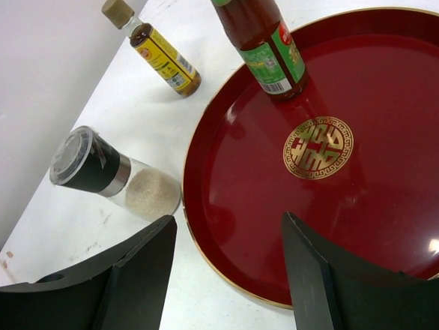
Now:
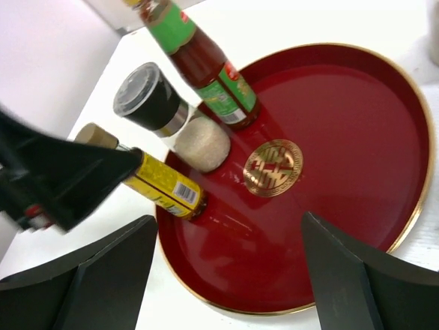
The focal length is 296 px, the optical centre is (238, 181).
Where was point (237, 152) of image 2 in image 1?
[278, 127]
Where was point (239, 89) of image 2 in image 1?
[290, 55]
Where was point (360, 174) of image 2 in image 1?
[423, 165]
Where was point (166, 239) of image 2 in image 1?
[193, 213]
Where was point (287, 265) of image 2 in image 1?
hidden
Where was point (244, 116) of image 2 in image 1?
[290, 87]
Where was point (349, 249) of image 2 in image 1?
on the gripper
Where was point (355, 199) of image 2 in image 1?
[415, 194]
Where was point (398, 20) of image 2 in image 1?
out of view
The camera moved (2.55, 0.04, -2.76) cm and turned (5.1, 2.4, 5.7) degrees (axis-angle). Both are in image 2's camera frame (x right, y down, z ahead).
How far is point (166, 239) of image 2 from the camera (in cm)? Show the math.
In image 1: (193, 213)
Lens distortion: small
With the camera's turn undone = (193, 213) rotated by (-5.1, -2.4, -5.7) degrees = (184, 245)
Disparity in x = 184 - 166 = 18 px
Pixels from centre = 184 - 238 = -54 px
Depth = (focal length · move right - pixels from centre · move ahead) / disparity = (296 · 2.55 - (-54) · (-2.76)) / 18 = (754.8 - 149.04) / 18 = 605.76 / 18 = 33.7 cm
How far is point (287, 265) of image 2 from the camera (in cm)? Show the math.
In image 1: hidden, so can't triangulate
Estimated depth ≈ 26.5 cm
